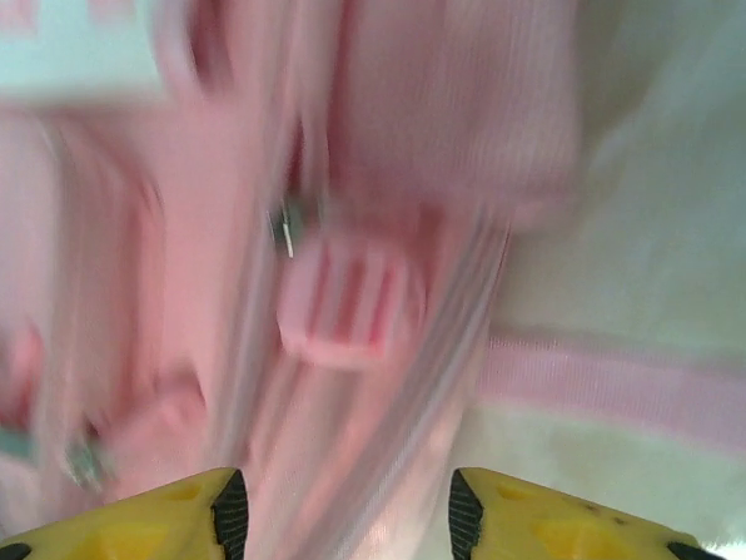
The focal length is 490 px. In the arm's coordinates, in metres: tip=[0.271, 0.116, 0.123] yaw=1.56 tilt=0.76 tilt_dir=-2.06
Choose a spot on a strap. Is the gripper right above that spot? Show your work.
Strap: pixel (622, 382)
Where the gripper would land: (545, 374)
Gap right in the image ≈ 0.025 m
Gap up in the image ≈ 0.001 m
Image right, in the arm's axes = (cos(yaw), sin(yaw)) = (cos(1.56), sin(1.56)) = (0.011, 1.000)
Image up, in the arm's axes = (-sin(yaw), cos(yaw)) = (-1.000, 0.011)
Move = gap right × image right + gap up × image up = 0.025 × (0.011, 1.000) + 0.001 × (-1.000, 0.011) = (-0.001, 0.025) m
Goal = tip + move = (0.271, 0.116) + (-0.001, 0.025) = (0.270, 0.141) m
Distance to move = √((-0.001)² + 0.025²) = 0.025 m
Lined up (within 0.02 m)? 0.025 ≥ 0.02, so no
